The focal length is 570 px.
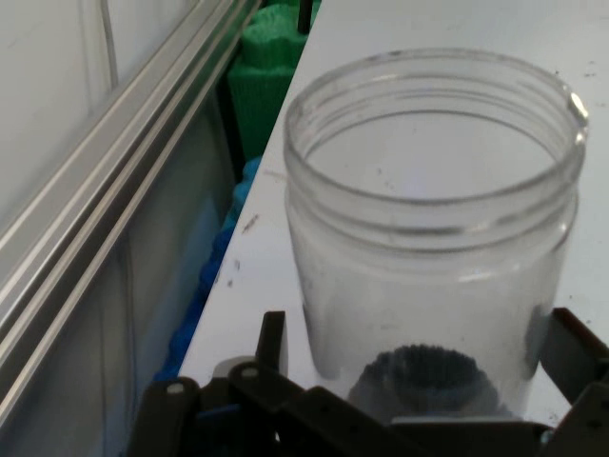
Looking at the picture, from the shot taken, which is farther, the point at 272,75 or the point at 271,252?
the point at 272,75

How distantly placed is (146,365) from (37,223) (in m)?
0.329

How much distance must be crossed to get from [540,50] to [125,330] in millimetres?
513

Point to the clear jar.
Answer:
(434,239)

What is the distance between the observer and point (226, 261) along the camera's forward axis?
0.355 m

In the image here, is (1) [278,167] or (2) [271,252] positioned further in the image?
(1) [278,167]

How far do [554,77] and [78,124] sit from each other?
0.421 meters

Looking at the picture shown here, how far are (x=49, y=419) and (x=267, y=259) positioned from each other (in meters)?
0.312

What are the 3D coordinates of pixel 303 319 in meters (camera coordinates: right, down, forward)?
(-0.001, 0.050, 0.316)

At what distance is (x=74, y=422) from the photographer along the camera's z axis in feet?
1.860

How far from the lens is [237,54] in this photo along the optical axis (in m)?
0.759

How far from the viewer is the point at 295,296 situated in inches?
12.94

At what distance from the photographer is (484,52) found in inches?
19.82

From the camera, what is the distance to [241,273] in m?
0.347

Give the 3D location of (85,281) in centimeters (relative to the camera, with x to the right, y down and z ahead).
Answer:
(-16.3, 3.9, 43.0)

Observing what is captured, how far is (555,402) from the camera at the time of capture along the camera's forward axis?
26.3 centimetres

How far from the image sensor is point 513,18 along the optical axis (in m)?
0.572

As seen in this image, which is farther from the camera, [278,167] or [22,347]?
[278,167]
